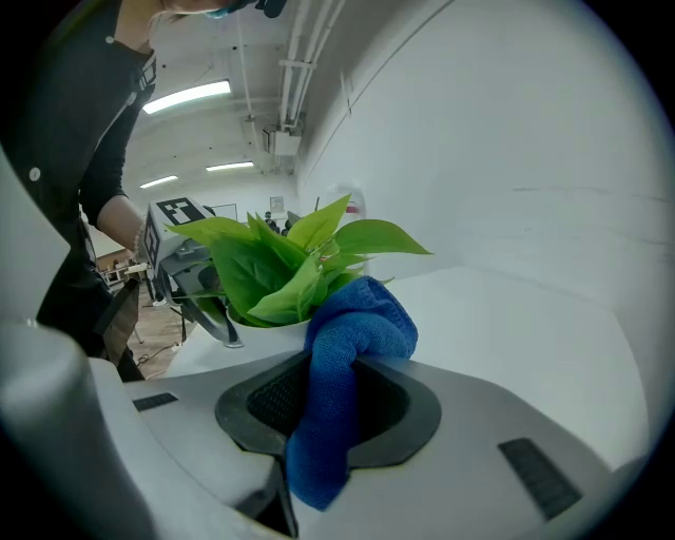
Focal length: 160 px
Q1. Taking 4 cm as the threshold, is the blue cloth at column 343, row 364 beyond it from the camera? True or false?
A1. True.

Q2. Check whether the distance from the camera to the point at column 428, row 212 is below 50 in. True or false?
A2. True.

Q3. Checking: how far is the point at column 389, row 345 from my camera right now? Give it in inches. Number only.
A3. 3.6

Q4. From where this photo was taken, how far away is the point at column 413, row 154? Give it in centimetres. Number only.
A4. 70.5

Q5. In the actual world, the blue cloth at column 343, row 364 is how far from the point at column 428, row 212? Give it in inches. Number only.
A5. 33.4

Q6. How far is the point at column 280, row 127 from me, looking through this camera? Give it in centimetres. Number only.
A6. 226.8

